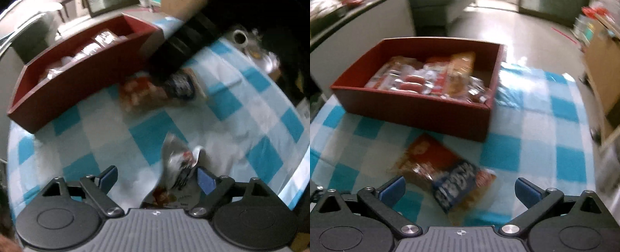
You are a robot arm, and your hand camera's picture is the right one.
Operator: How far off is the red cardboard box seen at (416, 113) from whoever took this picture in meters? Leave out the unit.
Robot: 0.23
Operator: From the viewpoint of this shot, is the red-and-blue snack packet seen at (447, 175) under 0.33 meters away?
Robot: Yes.
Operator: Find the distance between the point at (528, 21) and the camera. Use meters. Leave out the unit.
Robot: 1.28
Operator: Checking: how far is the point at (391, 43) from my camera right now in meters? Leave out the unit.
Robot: 0.34
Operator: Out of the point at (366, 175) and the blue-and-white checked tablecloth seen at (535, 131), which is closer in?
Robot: point at (366, 175)
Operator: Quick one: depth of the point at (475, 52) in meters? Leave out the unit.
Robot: 0.32
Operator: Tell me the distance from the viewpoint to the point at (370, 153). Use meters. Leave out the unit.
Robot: 0.23
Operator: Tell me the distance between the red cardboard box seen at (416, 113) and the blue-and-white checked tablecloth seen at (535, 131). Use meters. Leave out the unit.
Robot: 0.18
